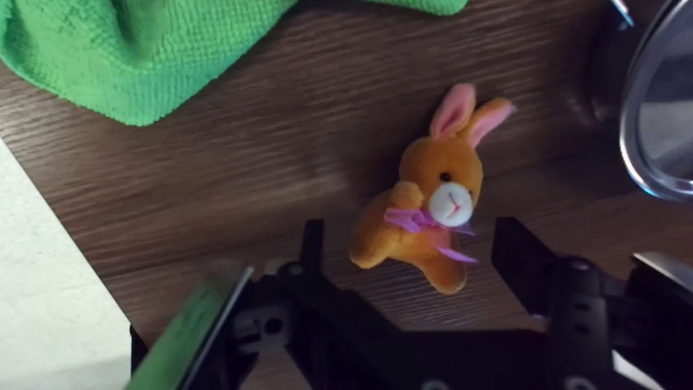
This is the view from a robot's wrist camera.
Q: What's the camera depth reading for pixel x=635, y=136?
A: approximately 0.166 meters
Q: From this vantage point, how far off is pixel x=96, y=349?
A: approximately 1.201 meters
Q: Is the toy at x=425, y=184 nearer to the point the photo was taken from than pixel x=674, y=240? Reply YES or NO.
A: YES
